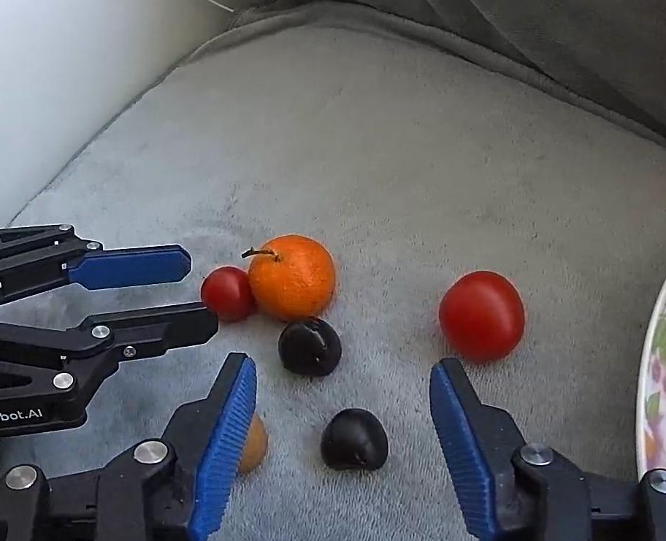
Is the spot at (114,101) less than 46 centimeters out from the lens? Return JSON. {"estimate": true}
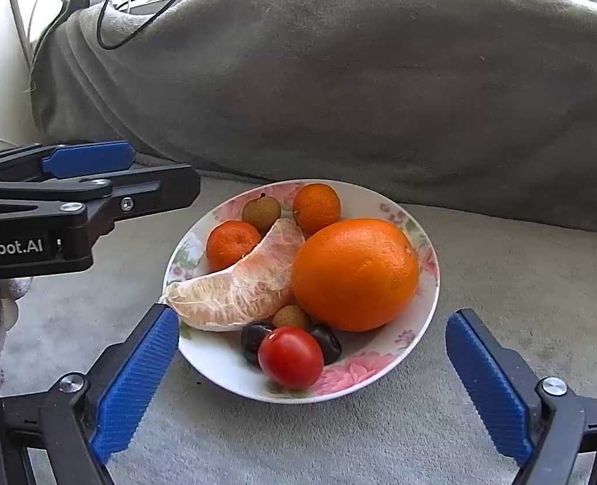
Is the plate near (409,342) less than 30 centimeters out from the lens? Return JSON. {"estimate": true}
